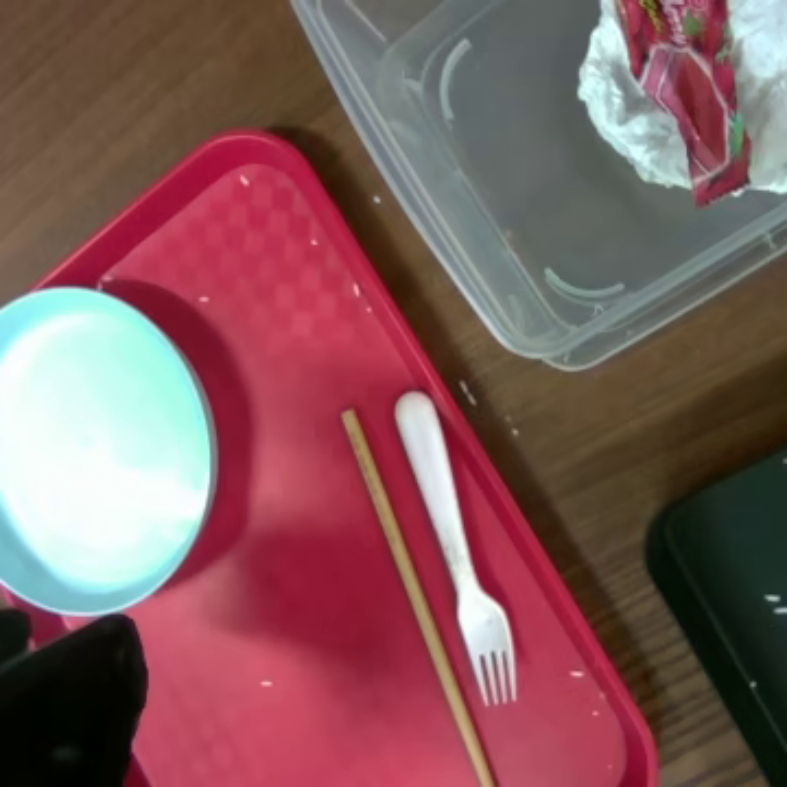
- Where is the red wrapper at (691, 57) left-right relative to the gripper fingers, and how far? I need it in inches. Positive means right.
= +3.3
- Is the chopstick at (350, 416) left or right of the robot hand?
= left
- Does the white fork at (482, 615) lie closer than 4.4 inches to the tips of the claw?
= no
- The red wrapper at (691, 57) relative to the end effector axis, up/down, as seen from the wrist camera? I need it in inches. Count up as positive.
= +3.0
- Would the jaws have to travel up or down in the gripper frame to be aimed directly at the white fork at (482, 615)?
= down
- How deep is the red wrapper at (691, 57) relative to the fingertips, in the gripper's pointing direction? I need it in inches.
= 9.9
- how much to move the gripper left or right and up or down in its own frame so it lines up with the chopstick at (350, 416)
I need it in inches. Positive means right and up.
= -2.8, -3.8
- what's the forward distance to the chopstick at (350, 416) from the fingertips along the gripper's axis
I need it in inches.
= 10.3
